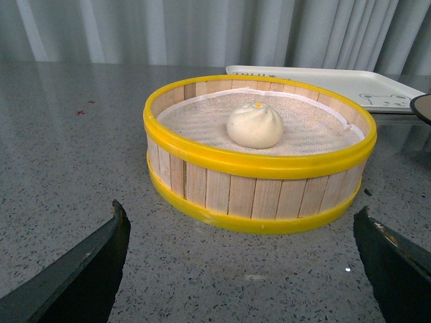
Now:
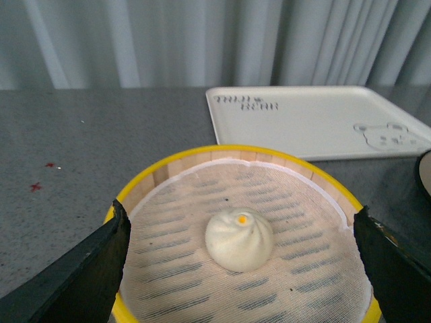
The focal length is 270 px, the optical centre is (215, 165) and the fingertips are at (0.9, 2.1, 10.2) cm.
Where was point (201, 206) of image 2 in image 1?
[221, 117]
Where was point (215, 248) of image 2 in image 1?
[235, 124]
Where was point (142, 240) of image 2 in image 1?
[173, 130]
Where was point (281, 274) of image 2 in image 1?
[289, 151]
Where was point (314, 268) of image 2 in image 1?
[318, 151]
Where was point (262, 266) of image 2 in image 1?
[274, 146]
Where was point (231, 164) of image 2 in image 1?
[249, 94]
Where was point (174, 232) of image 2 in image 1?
[199, 128]
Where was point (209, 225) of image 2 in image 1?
[230, 114]
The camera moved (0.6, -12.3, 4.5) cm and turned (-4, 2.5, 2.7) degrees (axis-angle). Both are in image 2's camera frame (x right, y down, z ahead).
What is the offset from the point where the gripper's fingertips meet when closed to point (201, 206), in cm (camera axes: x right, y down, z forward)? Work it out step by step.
Match in image 1: (221, 117)
Lens distortion: small
Without the rotation = (221, 117) rotated by (4, -2.5, -2.7) degrees = (206, 97)
Disparity in y = 97 - 206 = -109 px
Pixels from centre = 97 - 165 = -68 px
Depth = (focal length * move down - pixels from centre * move ahead) / disparity = (270 * (-12.3) - (-68) * 4.5) / (-109) = (-3321 - (-306)) / (-109) = -3015 / (-109) = 27.7 cm
Right of the camera = (x - centre x) * depth / focal length = (201 - 215) * 27.7 / 270 = -1.4 cm
Down from the camera = (y - centre y) * depth / focal length = (206 - 165) * 27.7 / 270 = 4.2 cm
From the fingertips = (right, down, depth) - fingertips = (-1.4, 4.2, 27.7) - (0.9, 2.1, 10.2) = (-2.3, 2.1, 17.5) cm
Between the fingers? no
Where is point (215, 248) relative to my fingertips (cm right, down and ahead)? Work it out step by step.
Match in image 1: (235, 124)
Lens distortion: small
Without the rotation = (235, 124) rotated by (4, -2.5, -2.7) degrees = (221, 104)
Disparity in y = 104 - 248 = -144 px
Pixels from centre = 104 - 165 = -61 px
Depth = (focal length * move down - pixels from centre * move ahead) / disparity = (270 * (-12.3) - (-61) * 4.5) / (-144) = (-3321 - (-274.5)) / (-144) = -3046.5 / (-144) = 21.2 cm
Right of the camera = (x - centre x) * depth / focal length = (215 - 215) * 21.2 / 270 = 0.0 cm
Down from the camera = (y - centre y) * depth / focal length = (248 - 165) * 21.2 / 270 = 6.5 cm
From the fingertips = (right, down, depth) - fingertips = (0.0, 6.5, 21.2) - (0.9, 2.1, 10.2) = (-0.9, 4.4, 11.0) cm
Between the fingers? no
